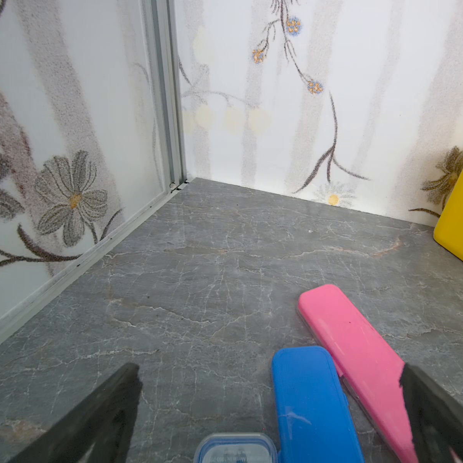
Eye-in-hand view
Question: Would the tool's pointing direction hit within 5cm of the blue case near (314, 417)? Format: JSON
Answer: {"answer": false}

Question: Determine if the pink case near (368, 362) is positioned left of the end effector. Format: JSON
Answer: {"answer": false}

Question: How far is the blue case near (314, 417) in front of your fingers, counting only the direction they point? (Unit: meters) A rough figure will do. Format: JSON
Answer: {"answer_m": 0.04}

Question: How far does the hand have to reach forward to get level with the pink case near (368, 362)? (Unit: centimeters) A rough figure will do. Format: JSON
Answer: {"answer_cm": 8}

